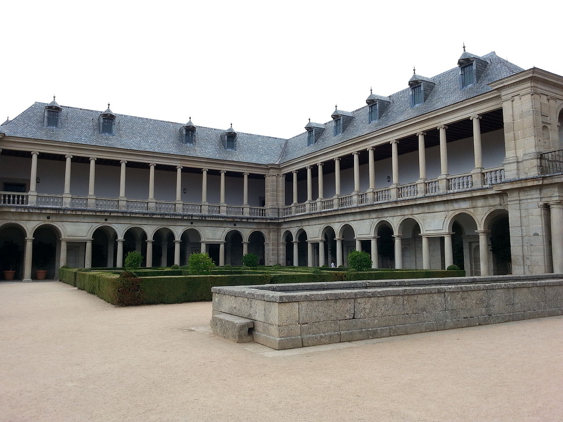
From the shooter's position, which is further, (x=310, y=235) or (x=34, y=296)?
(x=310, y=235)

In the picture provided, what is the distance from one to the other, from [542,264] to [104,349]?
16835mm

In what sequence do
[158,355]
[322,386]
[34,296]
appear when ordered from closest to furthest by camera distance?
[322,386] → [158,355] → [34,296]

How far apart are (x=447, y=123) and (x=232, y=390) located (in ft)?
69.5

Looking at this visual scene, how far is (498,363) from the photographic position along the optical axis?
6.61 m

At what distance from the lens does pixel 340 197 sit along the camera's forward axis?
3030 centimetres

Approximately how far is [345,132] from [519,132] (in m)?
14.5

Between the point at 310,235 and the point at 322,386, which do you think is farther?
the point at 310,235

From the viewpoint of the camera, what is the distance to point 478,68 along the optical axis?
23.1 meters

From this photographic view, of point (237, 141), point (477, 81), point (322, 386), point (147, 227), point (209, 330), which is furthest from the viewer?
point (237, 141)

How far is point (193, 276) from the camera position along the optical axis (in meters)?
15.7

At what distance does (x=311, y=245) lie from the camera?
3334cm

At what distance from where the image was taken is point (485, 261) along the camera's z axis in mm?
20797

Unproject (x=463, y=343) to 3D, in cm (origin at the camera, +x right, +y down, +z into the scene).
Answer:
(338, 245, 810)

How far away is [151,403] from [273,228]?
31.6 metres

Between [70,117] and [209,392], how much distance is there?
3156 cm

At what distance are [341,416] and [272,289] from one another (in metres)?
5.78

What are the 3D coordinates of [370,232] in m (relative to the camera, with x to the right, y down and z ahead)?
(5.59, 1.37, 27.41)

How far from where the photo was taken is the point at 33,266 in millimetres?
30875

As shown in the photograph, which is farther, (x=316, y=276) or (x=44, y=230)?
(x=44, y=230)

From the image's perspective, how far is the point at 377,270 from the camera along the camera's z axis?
66.2 feet

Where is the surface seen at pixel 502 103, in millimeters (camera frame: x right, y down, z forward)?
(10052, -4881, 19828)

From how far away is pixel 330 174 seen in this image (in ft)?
120
